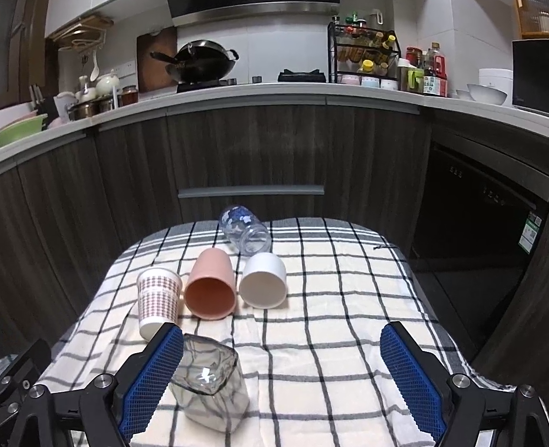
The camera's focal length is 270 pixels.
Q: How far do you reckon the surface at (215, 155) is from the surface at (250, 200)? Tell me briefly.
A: About 22.4 cm, straight-line.
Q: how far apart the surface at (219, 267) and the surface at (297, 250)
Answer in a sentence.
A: They're about 19.4 cm apart.
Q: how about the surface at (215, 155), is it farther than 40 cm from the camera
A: yes
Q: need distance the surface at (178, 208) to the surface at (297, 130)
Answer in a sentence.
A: I get 57.5 cm.
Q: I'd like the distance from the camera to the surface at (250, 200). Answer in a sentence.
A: It's about 103.9 cm away.
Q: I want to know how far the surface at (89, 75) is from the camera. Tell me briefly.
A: 118.3 cm from the camera.
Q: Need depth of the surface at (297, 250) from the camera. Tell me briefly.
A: Depth: 51.4 cm.
